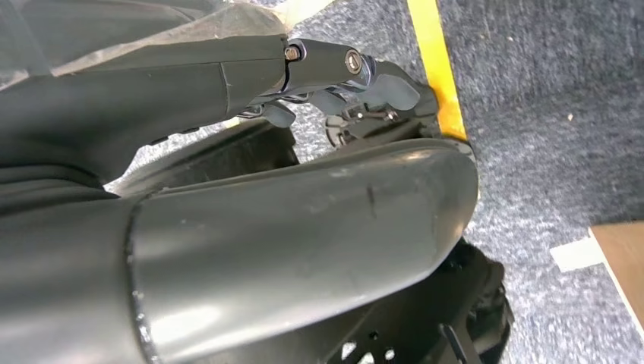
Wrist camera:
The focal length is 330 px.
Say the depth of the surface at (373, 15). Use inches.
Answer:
22.3 inches, roughly.
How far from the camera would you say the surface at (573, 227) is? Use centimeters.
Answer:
61.8 centimeters or so.
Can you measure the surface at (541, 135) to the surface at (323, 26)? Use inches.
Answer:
17.0 inches
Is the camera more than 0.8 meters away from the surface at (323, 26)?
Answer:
no
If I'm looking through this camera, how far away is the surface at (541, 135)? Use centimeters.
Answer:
About 56.3 centimeters.
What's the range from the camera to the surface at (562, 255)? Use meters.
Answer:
Around 0.649 meters.
